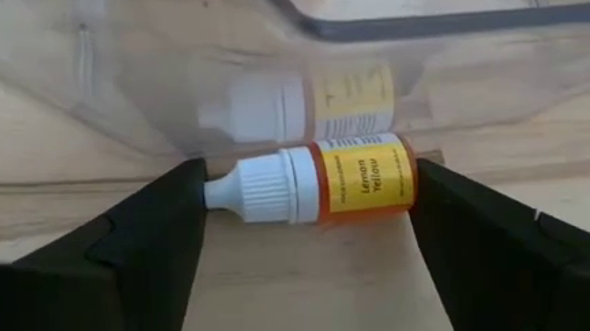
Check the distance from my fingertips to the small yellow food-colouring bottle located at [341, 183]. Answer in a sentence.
The straight-line distance between the gripper tips and the small yellow food-colouring bottle located at [341, 183] is 1.3 cm.
